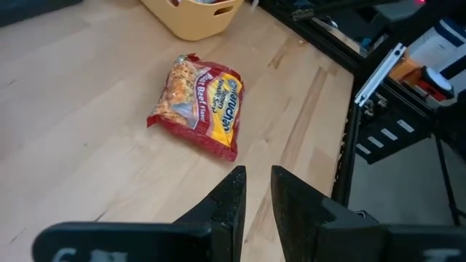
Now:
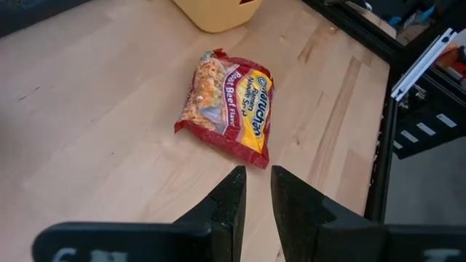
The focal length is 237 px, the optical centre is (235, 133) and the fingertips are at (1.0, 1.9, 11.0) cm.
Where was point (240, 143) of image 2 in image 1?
[210, 137]
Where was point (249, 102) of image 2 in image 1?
[219, 101]
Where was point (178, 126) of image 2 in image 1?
[151, 121]
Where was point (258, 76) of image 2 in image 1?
[229, 78]
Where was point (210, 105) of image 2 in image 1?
[182, 102]
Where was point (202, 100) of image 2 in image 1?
[174, 97]
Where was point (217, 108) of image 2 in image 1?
[188, 105]
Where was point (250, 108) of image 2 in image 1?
[220, 106]
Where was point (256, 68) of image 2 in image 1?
[227, 71]
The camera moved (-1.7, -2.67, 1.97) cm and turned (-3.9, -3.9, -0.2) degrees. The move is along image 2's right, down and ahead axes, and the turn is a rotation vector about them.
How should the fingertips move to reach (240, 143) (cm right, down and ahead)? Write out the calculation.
Match in image 1: (210, 137)
Lens distortion: small
Corrected for the turn = (210, 137) rotated by (3.9, 3.9, 0.2) degrees = (226, 121)
Disparity in y = 121 − 143 = -22 px
Pixels from centre = 121 − 133 = -12 px
Depth = (focal length × move down − pixels from centre × move ahead) ÷ disparity = (237 × (-2.67) − (-12) × 1.97) ÷ (-22) = (-632.79 − (-23.64)) ÷ (-22) = -609.15 ÷ (-22) = 27.7 cm
Right of the camera = (x − centre x) × depth ÷ focal length = (240 − 235) × 27.7 ÷ 237 = 0.6 cm
Down from the camera = (y − centre y) × depth ÷ focal length = (143 − 133) × 27.7 ÷ 237 = 1.2 cm
From the fingertips = (right, down, depth) − fingertips = (0.6, 1.2, 27.7) − (1.0, 1.9, 11.0) = (-0.4, -0.7, 16.7) cm
Would the fingertips close on that exact spot? no
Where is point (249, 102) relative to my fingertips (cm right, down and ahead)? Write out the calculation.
Match in image 1: (219, 101)
Lens distortion: small
Corrected for the turn = (219, 101) rotated by (3.9, 3.9, 0.2) degrees = (235, 84)
Disparity in y = 84 − 102 = -18 px
Pixels from centre = 84 − 133 = -49 px
Depth = (focal length × move down − pixels from centre × move ahead) ÷ disparity = (237 × (-2.67) − (-49) × 1.97) ÷ (-18) = (-632.79 − (-96.53)) ÷ (-18) = -536.26 ÷ (-18) = 29.8 cm
Right of the camera = (x − centre x) × depth ÷ focal length = (249 − 235) × 29.8 ÷ 237 = 1.8 cm
Down from the camera = (y − centre y) × depth ÷ focal length = (102 − 133) × 29.8 ÷ 237 = -3.9 cm
From the fingertips = (right, down, depth) − fingertips = (1.8, -3.9, 29.8) − (1.0, 1.9, 11.0) = (0.8, -5.8, 18.8) cm
Would the fingertips close on that exact spot? no
